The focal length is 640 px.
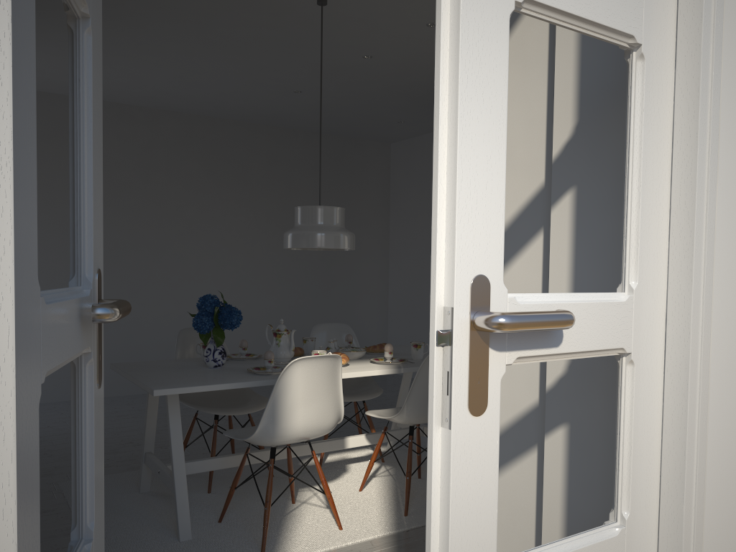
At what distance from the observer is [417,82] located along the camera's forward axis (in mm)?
4816

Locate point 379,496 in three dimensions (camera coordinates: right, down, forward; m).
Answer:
(0.06, 0.98, 3.21)

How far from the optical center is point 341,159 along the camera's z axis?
6793 millimetres

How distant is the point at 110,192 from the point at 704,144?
5.25 meters

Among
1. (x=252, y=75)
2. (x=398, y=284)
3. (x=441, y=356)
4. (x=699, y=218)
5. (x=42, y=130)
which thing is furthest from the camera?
(x=398, y=284)

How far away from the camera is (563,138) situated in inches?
60.4

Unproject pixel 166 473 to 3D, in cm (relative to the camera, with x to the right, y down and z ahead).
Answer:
(-89, 77, 283)

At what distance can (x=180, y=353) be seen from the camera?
3.52 metres

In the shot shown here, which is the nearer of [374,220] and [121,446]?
[121,446]

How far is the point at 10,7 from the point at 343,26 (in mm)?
3448

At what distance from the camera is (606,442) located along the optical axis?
1446 mm

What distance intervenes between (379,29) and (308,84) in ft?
4.10

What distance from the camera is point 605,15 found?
3.63ft

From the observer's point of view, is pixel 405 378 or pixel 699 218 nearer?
pixel 699 218

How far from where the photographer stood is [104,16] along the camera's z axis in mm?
3637

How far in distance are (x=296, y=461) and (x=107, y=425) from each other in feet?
5.48

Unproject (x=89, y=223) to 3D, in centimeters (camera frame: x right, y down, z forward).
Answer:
(-48, -13, 110)

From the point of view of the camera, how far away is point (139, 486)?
126 inches

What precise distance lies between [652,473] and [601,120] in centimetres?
77

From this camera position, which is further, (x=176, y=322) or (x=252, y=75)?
(x=176, y=322)

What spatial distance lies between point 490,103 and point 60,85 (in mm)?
5030

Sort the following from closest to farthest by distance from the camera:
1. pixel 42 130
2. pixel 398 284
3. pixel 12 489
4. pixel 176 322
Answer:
pixel 12 489
pixel 42 130
pixel 176 322
pixel 398 284

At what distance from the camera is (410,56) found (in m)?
4.24
